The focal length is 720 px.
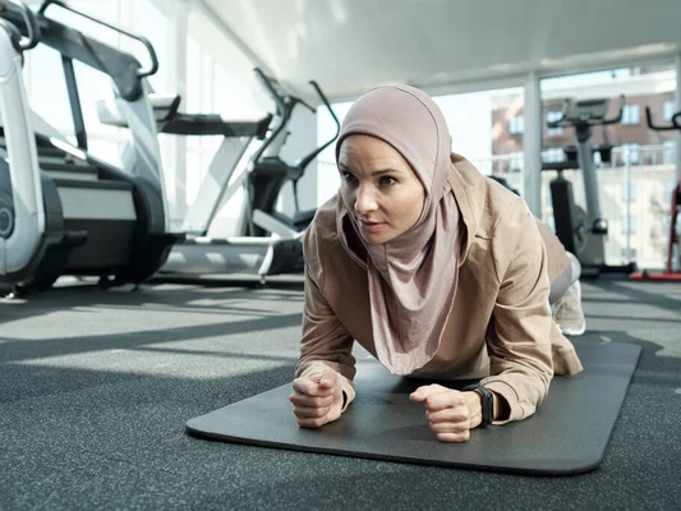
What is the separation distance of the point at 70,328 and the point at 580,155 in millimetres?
5028

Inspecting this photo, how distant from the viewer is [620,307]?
389 centimetres

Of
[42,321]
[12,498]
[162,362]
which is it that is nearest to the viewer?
[12,498]

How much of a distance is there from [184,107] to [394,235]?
7.07 metres

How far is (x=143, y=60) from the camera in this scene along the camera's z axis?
25.0 ft

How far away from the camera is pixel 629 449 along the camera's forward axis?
1.18 metres

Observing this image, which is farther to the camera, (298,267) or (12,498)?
(298,267)

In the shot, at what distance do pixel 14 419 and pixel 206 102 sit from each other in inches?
298

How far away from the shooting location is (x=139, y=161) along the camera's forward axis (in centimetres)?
457

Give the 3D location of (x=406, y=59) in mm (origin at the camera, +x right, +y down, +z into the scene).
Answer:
(733, -2166, 7987)

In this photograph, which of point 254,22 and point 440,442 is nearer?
point 440,442

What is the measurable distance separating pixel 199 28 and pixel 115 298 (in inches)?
193

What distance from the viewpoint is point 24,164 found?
3519 mm

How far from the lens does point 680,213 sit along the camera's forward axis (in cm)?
663

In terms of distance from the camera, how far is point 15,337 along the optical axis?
258cm

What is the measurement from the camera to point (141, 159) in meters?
4.56

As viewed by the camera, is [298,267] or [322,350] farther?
[298,267]

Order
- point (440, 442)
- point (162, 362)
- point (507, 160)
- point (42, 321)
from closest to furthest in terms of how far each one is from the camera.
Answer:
point (440, 442)
point (162, 362)
point (42, 321)
point (507, 160)

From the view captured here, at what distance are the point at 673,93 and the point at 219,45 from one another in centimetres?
499

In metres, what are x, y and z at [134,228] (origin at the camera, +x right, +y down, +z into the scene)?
(-1.28, -0.17, 4.47)

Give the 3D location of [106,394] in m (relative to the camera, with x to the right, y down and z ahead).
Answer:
(-0.53, 0.32, 1.64)

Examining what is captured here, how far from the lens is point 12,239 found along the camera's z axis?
3643mm

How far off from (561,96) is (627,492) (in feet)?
24.6
